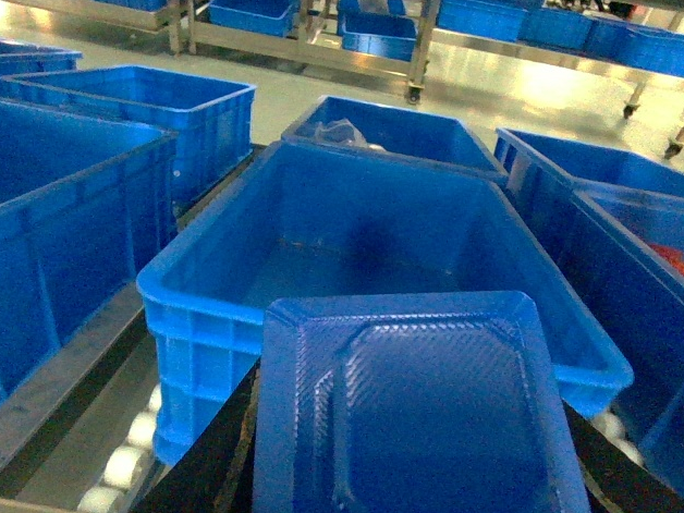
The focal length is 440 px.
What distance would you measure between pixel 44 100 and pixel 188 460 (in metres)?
0.852

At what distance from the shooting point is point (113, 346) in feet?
1.411

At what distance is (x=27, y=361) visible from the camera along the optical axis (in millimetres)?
380

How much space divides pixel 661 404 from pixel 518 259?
0.629 feet

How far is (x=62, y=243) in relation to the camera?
40.6cm

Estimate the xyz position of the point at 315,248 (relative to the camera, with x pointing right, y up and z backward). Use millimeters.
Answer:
(-42, 12, -691)

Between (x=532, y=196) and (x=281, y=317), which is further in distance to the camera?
(x=532, y=196)

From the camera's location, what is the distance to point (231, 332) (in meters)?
0.263

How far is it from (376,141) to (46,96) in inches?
26.41

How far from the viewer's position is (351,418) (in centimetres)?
6.2

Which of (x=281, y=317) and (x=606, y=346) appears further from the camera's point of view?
(x=606, y=346)

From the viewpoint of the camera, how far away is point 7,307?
351mm

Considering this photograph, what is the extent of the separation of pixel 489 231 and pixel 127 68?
0.932m

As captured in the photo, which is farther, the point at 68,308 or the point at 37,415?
the point at 68,308

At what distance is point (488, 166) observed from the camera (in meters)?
0.721

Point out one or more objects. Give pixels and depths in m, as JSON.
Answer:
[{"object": "empty blue bin", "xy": [199, 305], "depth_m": 0.257}]

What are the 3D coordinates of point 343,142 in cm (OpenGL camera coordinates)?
(0.3, 21.7, -83.5)

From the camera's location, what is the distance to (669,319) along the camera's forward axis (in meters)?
0.414
